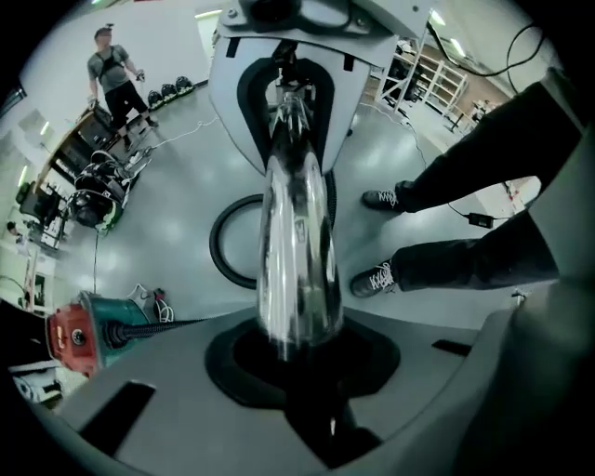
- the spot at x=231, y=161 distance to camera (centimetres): 76.2
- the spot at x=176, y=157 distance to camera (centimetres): 81.2
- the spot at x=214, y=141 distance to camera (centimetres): 85.5
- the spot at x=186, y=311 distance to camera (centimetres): 45.3
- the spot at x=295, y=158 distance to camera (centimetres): 10.4
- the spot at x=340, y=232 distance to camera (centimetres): 60.0
